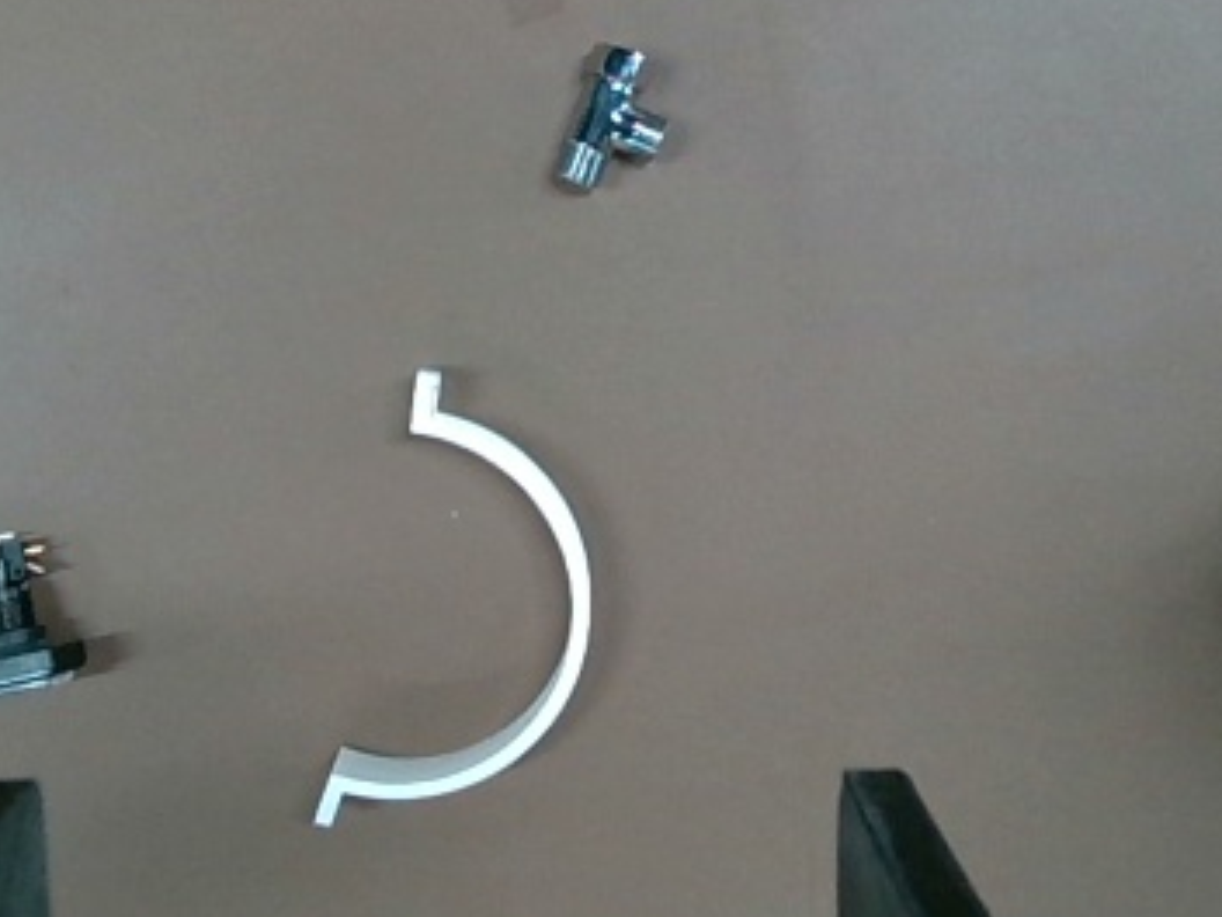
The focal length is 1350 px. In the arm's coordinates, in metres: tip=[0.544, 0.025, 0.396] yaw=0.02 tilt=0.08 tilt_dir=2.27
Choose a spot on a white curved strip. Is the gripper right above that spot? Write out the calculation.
White curved strip: pixel (373, 776)
Going straight down, the gripper lands at: (561, 417)
Offset right in the picture ≈ -0.082 m
Offset up in the picture ≈ -0.149 m
Picture right, in the arm's axes = (cos(yaw), sin(yaw)) = (cos(0.02), sin(0.02)) = (1.000, 0.020)
Picture up, in the arm's axes = (-sin(yaw), cos(yaw)) = (-0.020, 1.000)
Move = offset right × picture right + offset up × picture up = -0.082 × (1.000, 0.020) + (-0.149) × (-0.020, 1.000) = (-0.079, -0.151) m
New position = tip + move = (0.544, 0.025) + (-0.079, -0.151) = (0.465, -0.126) m
Distance to move = √((-0.079)² + (-0.151)²) = 0.170 m
Lined up (within 0.02 m)? 0.170 ≥ 0.02, so no
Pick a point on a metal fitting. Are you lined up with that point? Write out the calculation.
Metal fitting: pixel (612, 126)
Going straight down, the gripper lands at: (561, 417)
Offset right in the picture ≈ 0.024 m
Offset up in the picture ≈ 0.121 m
Picture right, in the arm's axes = (cos(yaw), sin(yaw)) = (cos(0.02), sin(0.02)) = (1.000, 0.020)
Picture up, in the arm's axes = (-sin(yaw), cos(yaw)) = (-0.020, 1.000)
Move = offset right × picture right + offset up × picture up = 0.024 × (1.000, 0.020) + 0.121 × (-0.020, 1.000) = (0.022, 0.121) m
New position = tip + move = (0.544, 0.025) + (0.022, 0.121) = (0.566, 0.146) m
Distance to move = √(0.022² + 0.121²) = 0.123 m
Lined up (within 0.02 m)? 0.123 ≥ 0.02, so no
